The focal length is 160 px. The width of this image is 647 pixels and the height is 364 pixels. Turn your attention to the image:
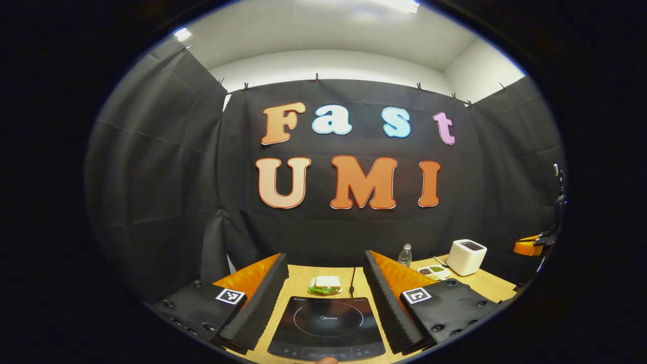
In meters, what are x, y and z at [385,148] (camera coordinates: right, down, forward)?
(0.375, -0.233, 0.888)

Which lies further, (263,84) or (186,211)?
(263,84)

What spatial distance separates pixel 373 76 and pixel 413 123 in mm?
632

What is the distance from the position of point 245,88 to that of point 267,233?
131.1 centimetres

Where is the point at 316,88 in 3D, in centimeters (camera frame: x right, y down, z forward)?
(-4.9, -80.8, 102.2)

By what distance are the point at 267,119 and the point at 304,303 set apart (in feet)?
3.876

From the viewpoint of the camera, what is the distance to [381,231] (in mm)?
798

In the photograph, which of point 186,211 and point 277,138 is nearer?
point 186,211

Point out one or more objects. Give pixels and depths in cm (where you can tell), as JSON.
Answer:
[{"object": "tabletop", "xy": [303, 282], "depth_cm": 56.3}, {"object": "induction cooktop", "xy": [328, 327]}]

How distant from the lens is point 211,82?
29.81 inches

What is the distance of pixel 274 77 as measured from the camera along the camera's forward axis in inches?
42.38

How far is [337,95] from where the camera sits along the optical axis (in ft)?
3.272

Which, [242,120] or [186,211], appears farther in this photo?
[242,120]

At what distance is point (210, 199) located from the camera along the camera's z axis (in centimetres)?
79.6

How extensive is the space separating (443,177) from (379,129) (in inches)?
21.48

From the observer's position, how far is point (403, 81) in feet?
3.439

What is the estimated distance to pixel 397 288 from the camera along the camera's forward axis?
0.071 meters

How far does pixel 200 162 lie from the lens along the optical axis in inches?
29.54
